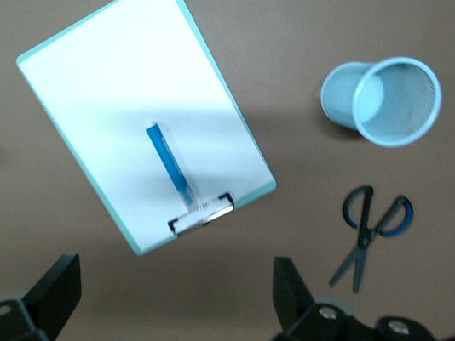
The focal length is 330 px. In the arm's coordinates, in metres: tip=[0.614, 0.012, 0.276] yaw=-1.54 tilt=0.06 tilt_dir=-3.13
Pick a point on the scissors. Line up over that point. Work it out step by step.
Scissors: pixel (369, 233)
Going straight down, the gripper lands at: (191, 153)
Gap right in the image: about 0.248 m
Gap up in the image: about -0.119 m
Image right, in the arm's axes = (cos(yaw), sin(yaw)) = (cos(-1.54), sin(-1.54)) = (0.031, -1.000)
Image up, in the arm's axes = (-sin(yaw), cos(yaw)) = (1.000, 0.031)
Move = gap right * image right + gap up * image up = 0.248 * (0.031, -1.000) + (-0.119) * (1.000, 0.031) = (-0.111, -0.252) m
Goal = tip + move = (0.614, 0.012) + (-0.111, -0.252) = (0.503, -0.240) m
Length of the move = sqrt((-0.111)^2 + (-0.252)^2) = 0.275 m
Already lined up (within 0.02 m)? 0.275 >= 0.02, so no
